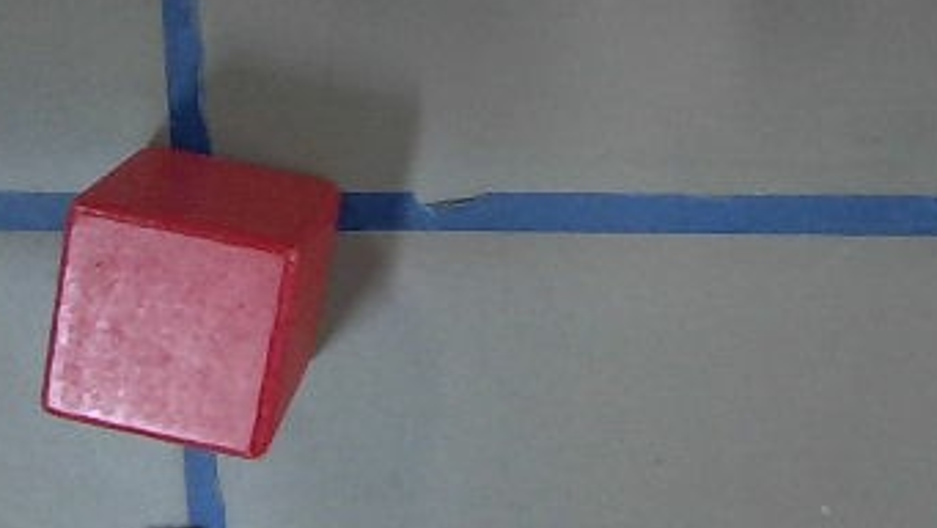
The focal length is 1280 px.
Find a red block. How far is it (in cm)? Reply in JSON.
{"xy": [196, 254], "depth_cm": 25.9}
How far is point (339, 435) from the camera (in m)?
0.319
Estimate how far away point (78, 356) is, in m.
0.265
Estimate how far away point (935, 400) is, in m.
0.305
